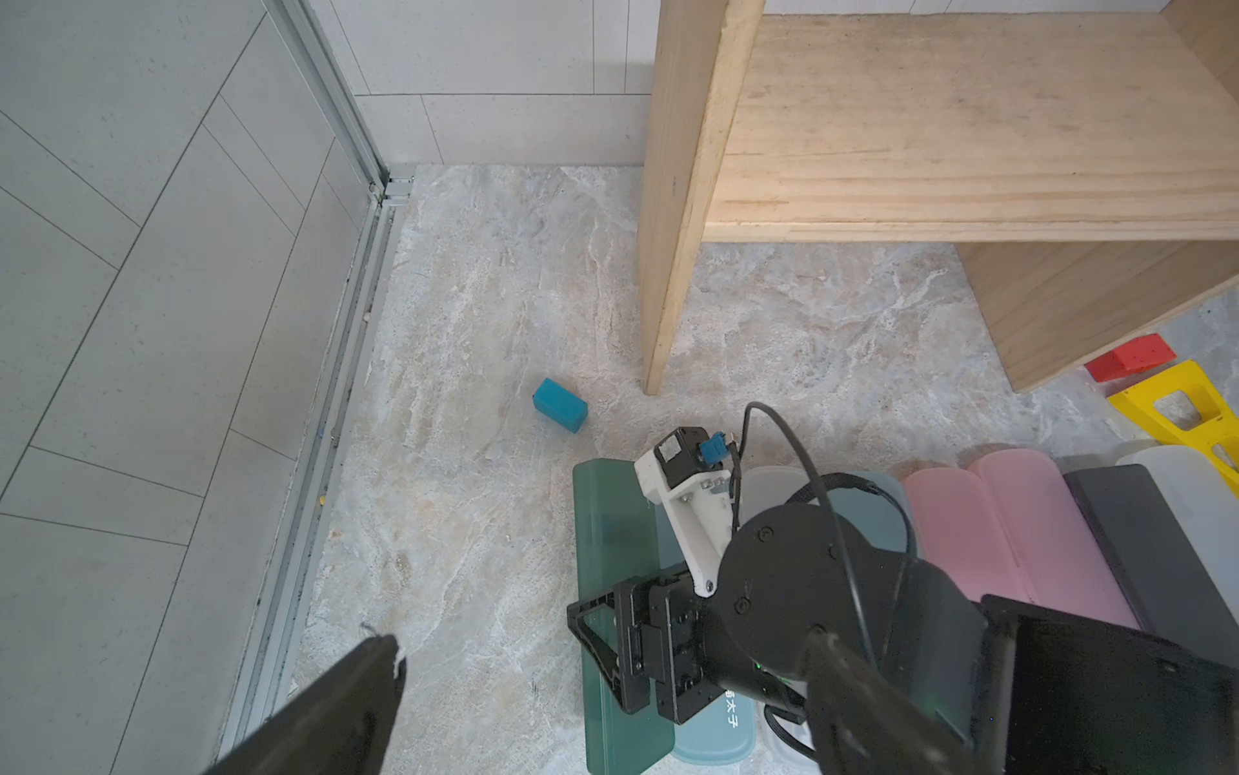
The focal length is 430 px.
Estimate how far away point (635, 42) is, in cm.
46.7
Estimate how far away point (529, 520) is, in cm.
39.7
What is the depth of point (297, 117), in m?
0.445
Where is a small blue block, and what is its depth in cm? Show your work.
Pixel: (560, 404)
Edges: (537, 390), (584, 420)
Size in the image = √((584 − 537)² + (420 − 390)²) = 56 px
Physical size ≈ 5.3 cm
Distance from the camera = focal length × physical size / size in the image = 430 × 5.3 / 56 = 40.7 cm
